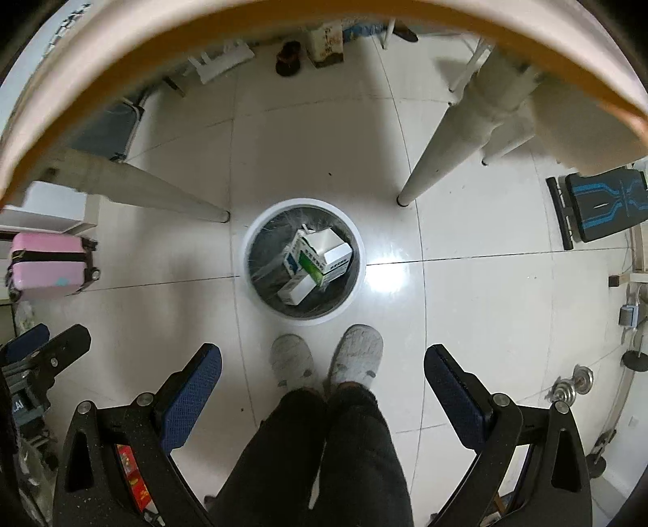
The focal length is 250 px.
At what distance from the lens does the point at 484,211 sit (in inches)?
24.92

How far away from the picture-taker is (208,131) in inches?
28.51

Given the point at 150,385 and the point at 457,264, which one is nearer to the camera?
the point at 457,264

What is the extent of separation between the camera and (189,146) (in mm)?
735

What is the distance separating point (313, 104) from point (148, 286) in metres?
0.862

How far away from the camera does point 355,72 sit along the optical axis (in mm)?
657

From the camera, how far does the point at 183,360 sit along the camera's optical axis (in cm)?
76.1

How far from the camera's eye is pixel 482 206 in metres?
0.633

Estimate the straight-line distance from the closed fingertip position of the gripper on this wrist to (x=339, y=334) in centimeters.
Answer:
58.0

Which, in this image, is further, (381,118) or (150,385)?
(150,385)

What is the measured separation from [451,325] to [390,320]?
7.44 inches

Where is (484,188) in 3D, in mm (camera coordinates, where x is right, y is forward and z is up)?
(493, 630, 267)

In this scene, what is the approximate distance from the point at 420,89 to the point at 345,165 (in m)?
0.409

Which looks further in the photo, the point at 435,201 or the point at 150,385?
the point at 150,385

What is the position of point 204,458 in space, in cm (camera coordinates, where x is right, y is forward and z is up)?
(-51.7, 77.5, -78.5)

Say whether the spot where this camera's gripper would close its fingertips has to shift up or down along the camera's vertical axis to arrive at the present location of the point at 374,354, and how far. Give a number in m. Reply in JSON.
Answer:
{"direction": "down", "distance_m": 0.170}

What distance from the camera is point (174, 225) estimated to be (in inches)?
29.41

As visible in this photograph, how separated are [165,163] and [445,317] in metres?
1.106

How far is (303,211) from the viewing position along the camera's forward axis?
530 mm

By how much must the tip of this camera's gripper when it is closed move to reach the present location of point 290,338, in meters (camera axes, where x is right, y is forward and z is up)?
(-0.096, 0.545, -0.138)

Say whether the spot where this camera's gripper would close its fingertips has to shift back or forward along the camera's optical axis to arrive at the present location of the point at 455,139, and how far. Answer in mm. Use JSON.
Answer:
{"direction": "forward", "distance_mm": 152}

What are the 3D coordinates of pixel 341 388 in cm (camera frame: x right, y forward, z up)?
(4.1, 60.3, -29.3)

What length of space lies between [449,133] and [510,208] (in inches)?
21.08

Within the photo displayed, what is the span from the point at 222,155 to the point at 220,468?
122.7 centimetres

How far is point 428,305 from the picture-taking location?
0.665 meters
